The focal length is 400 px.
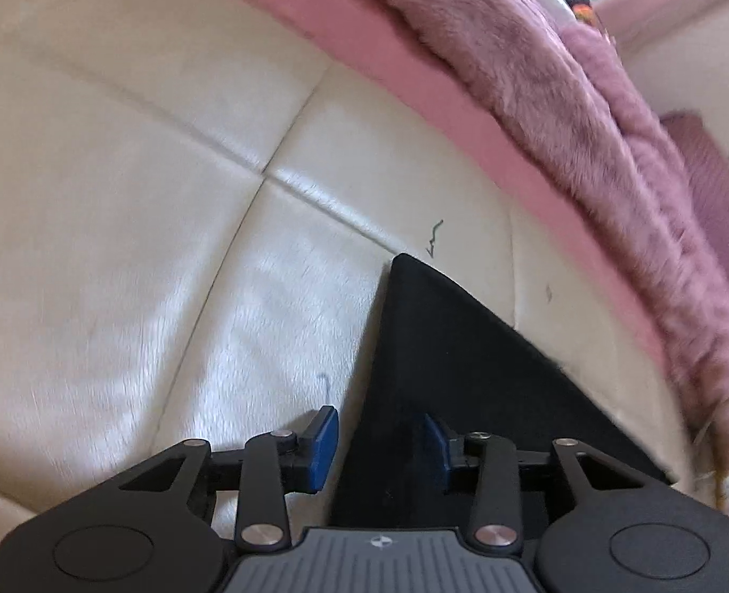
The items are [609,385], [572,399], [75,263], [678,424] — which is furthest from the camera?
[678,424]

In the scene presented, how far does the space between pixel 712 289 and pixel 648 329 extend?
270 mm

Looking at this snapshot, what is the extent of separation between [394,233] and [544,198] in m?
0.255

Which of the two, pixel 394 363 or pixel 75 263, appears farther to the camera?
pixel 394 363

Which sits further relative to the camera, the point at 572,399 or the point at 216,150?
the point at 572,399

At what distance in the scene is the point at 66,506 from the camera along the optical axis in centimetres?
5.3

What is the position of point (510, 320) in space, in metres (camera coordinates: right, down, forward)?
(0.103, 0.016, 0.266)

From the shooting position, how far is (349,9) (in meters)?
0.275

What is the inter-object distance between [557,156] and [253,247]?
362 millimetres

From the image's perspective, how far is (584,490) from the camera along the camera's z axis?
65 mm

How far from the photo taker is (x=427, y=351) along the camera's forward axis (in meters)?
0.183

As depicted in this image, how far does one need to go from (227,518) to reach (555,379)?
21.9 centimetres

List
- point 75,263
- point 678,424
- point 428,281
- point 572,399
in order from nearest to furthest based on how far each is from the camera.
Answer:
point 75,263 < point 428,281 < point 572,399 < point 678,424

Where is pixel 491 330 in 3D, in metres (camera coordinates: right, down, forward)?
(0.072, 0.019, 0.218)

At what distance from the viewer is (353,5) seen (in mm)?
275

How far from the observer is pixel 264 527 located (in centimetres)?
6.0

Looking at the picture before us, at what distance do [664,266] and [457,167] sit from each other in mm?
456

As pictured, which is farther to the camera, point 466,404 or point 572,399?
point 572,399

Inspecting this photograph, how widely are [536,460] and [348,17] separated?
13.47 inches

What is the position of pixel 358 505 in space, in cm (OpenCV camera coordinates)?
(-0.3, 7.9, 13.5)

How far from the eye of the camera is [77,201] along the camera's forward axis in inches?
4.79

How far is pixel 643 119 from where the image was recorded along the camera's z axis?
3.483ft

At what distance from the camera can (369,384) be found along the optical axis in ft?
0.548
